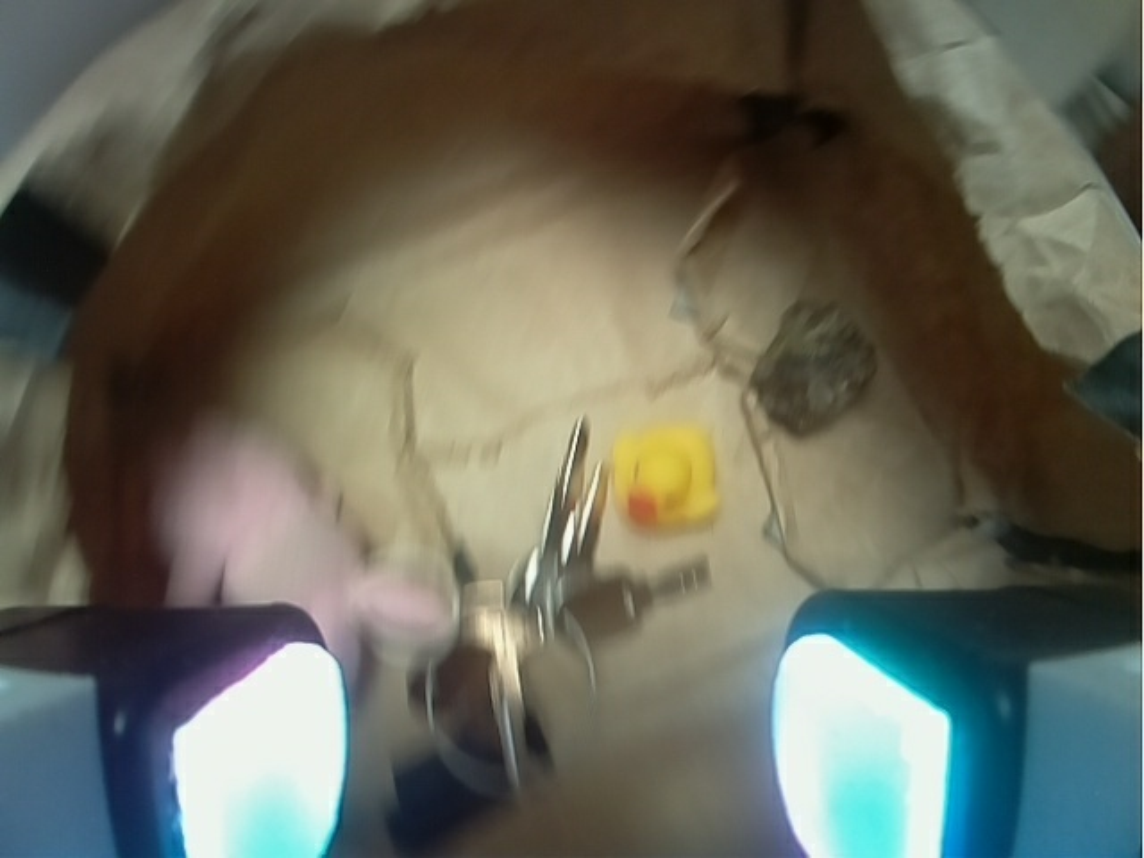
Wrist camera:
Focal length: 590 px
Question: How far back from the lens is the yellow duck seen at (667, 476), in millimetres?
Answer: 169mm

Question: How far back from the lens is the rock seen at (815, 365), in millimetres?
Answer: 168mm

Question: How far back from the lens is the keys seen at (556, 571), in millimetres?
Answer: 186mm

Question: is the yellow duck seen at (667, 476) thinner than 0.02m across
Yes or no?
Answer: No

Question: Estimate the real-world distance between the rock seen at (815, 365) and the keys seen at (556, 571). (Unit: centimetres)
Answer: 9.9cm

